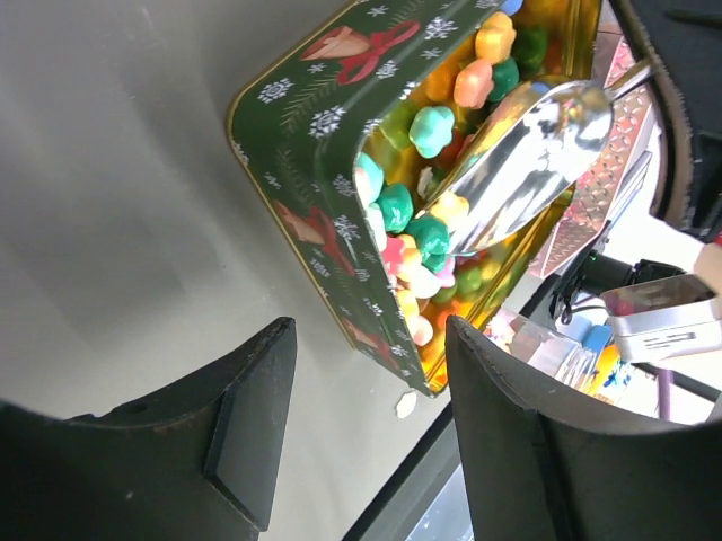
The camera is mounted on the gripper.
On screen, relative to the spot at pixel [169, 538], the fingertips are higher.
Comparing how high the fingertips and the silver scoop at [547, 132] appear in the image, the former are lower.
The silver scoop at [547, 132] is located 5.3 in from the end effector's fingertips.
